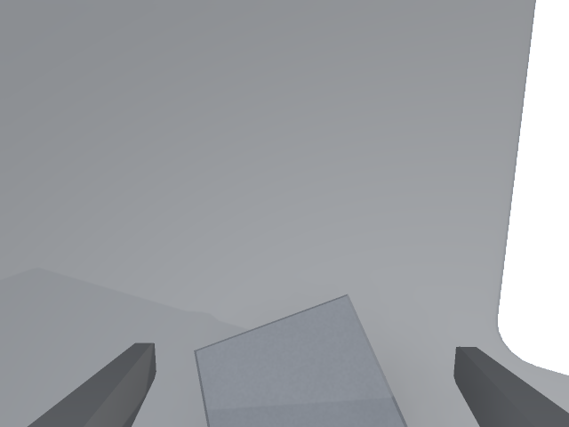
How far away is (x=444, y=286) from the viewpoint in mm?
161

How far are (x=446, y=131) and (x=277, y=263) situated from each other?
0.346 feet

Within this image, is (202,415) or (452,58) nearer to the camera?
(202,415)

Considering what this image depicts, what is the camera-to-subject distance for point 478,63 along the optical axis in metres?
0.232

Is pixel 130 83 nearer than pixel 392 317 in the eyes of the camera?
No

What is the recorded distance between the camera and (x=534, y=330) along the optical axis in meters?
0.146

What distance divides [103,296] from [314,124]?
0.430 feet

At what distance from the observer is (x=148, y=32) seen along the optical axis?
1.019 ft

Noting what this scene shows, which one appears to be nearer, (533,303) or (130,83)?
(533,303)

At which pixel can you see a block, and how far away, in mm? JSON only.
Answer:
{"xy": [298, 374], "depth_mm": 97}

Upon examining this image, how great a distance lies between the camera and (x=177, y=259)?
0.189 meters

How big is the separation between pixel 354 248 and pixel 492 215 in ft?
0.192

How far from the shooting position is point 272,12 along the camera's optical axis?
29.9cm

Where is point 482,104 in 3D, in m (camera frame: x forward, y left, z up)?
(0.213, -0.099, 0.054)

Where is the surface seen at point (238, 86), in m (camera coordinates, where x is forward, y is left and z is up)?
(0.255, 0.027, 0.076)

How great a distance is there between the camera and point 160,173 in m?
0.223

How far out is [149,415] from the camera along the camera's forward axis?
0.151m

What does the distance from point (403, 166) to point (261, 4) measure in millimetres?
184
